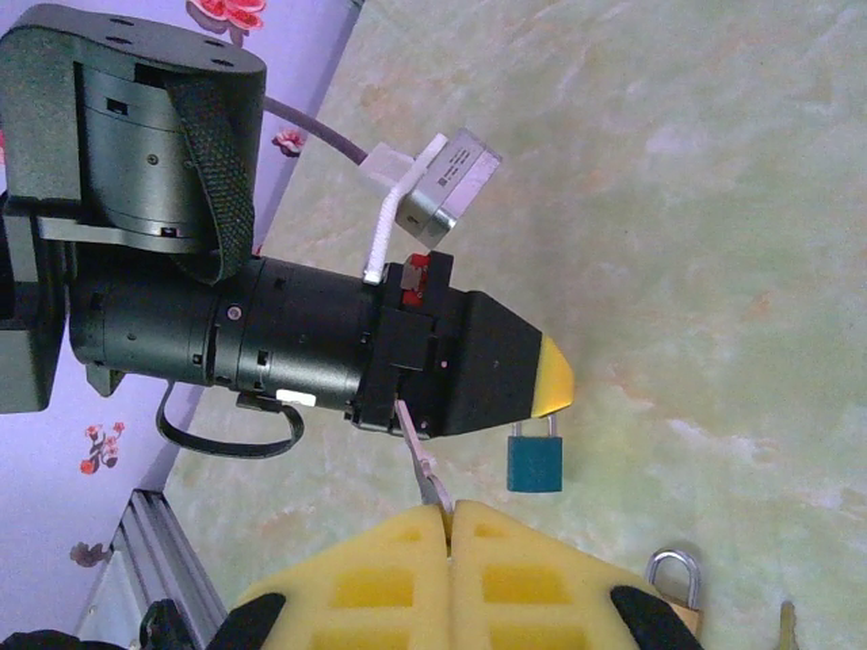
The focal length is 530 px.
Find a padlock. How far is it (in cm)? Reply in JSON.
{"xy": [534, 463], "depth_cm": 23.5}
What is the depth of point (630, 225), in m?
0.27
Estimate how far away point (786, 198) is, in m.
0.22
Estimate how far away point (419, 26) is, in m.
0.52
